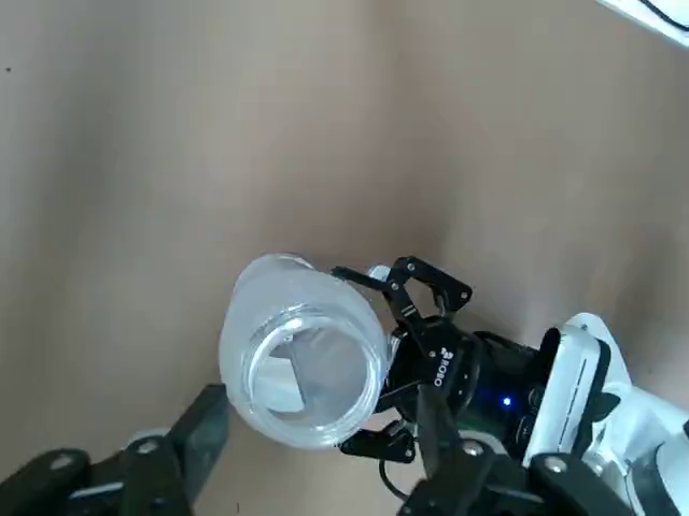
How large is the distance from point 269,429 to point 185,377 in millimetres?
260

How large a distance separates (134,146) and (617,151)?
1.704 ft

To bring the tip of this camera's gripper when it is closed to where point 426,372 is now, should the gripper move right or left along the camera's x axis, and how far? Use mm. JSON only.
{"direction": "right", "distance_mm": 72}

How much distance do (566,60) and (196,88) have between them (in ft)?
1.299

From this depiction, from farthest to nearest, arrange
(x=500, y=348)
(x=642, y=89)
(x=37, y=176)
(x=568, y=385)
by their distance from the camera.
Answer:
(x=642, y=89) → (x=37, y=176) → (x=500, y=348) → (x=568, y=385)

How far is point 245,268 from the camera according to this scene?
39.2 centimetres

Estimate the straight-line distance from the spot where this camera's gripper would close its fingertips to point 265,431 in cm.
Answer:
3.2

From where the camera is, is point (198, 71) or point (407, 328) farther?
point (198, 71)

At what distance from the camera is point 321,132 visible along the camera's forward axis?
1.333ft

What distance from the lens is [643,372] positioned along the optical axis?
51.5 centimetres

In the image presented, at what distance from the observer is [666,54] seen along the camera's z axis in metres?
0.488

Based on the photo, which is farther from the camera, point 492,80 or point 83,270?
point 492,80

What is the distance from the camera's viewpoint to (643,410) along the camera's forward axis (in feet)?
1.061

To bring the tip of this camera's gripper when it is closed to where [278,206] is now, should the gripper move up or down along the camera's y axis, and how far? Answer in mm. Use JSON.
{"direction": "up", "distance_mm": 106}

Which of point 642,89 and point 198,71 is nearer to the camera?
point 198,71

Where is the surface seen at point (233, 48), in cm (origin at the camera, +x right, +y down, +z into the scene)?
(-10.5, -19.9, 38.3)

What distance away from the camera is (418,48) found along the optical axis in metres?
0.422

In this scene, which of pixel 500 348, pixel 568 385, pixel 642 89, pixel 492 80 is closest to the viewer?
pixel 568 385

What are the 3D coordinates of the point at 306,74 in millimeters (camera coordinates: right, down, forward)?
(-38, -182, 399)

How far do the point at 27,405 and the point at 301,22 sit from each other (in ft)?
1.411

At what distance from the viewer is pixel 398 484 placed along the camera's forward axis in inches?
17.73

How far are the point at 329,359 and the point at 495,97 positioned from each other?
0.383 metres

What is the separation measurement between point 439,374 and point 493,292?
0.556ft

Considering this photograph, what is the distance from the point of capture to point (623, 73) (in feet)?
1.567

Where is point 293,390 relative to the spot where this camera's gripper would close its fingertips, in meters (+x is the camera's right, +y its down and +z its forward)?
(-0.014, 0.002, 0.018)

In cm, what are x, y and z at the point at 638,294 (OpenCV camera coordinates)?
(35.7, 3.7, 50.5)

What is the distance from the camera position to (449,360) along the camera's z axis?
328 mm
